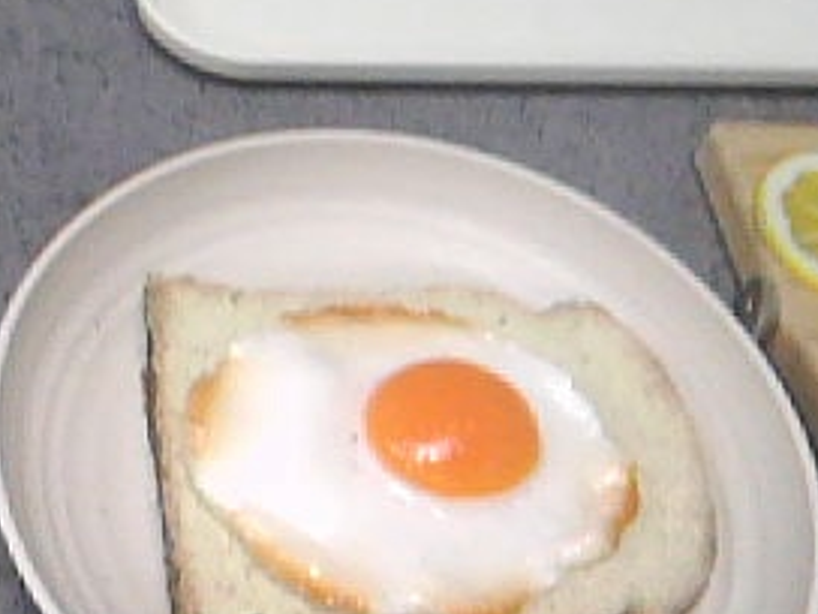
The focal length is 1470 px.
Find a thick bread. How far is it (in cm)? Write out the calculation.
Pixel: (639, 588)
Endpoints: (157, 475), (705, 475)
Apparent span = 705 - 157 = 548 px
Physical span ≈ 13.4 cm
Depth = focal length · physical span / apparent span = 1470 · 13.4 / 548 = 35.9 cm
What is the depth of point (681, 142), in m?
0.459
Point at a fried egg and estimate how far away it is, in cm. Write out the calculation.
Pixel: (398, 458)
Endpoints: (191, 441), (636, 491)
Apparent span = √((636 - 191)² + (491 - 441)²) = 448 px
Physical span ≈ 10.6 cm
Depth = focal length · physical span / apparent span = 1470 · 10.6 / 448 = 34.8 cm
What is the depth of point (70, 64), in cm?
43.6
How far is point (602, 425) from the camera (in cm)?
36.2
